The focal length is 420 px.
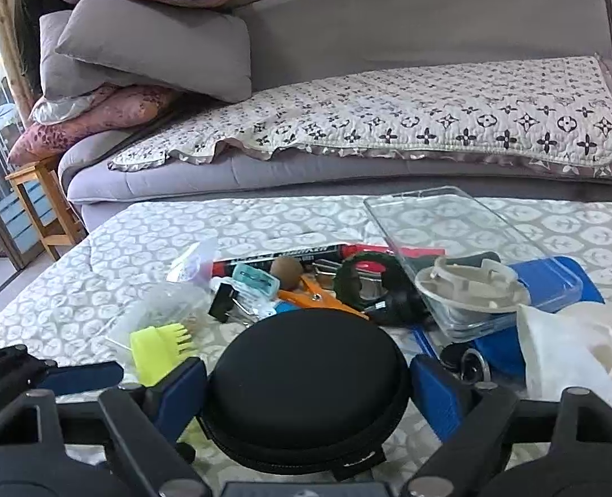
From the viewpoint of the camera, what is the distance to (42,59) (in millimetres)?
1093

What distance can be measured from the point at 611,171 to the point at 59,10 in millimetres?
1743

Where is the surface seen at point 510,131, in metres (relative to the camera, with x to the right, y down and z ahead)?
(0.335, -0.197, 0.624)

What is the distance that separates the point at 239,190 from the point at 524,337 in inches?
32.10

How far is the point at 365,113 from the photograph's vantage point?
2.639ft

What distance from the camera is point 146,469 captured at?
0.06 meters

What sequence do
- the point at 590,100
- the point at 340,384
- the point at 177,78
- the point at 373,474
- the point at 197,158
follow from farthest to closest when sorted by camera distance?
the point at 177,78, the point at 197,158, the point at 590,100, the point at 373,474, the point at 340,384

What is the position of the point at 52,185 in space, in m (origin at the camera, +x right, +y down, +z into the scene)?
(-0.977, -0.256, 1.416)

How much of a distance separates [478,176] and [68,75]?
46.87 inches

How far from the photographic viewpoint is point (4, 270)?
1.87m

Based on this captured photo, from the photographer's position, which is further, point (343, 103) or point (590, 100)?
point (343, 103)

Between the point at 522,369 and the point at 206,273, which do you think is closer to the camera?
the point at 522,369

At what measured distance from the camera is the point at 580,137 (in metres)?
0.56

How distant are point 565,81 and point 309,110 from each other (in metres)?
0.59

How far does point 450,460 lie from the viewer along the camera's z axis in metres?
0.06

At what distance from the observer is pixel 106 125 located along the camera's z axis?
122.8 cm

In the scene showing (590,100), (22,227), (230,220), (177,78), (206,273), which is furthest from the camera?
(22,227)

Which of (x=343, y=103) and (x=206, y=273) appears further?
(x=343, y=103)

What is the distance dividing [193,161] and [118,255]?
0.54 m

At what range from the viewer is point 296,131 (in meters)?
0.84

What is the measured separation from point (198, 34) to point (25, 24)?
2.405 ft

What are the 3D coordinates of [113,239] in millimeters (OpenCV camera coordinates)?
(-235, -14, 482)

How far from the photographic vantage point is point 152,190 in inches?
40.31
